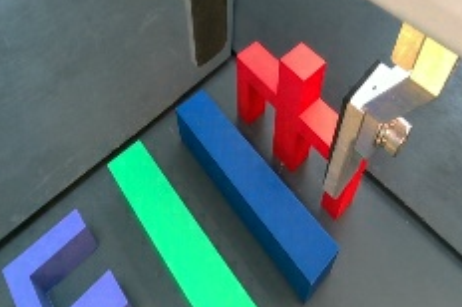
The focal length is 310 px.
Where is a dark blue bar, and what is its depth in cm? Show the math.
Pixel: (289, 234)
Opposite edges: (235, 208), (277, 177)
Span in pixels = sqrt((277 - 235)^2 + (208 - 177)^2) = 52 px
Real span ≈ 4.8 cm
Distance = focal length * real span / span in pixels = 310 * 4.8 / 52 = 28.6 cm
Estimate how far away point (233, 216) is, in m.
0.323
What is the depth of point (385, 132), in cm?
11.3
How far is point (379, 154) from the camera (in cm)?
33.0
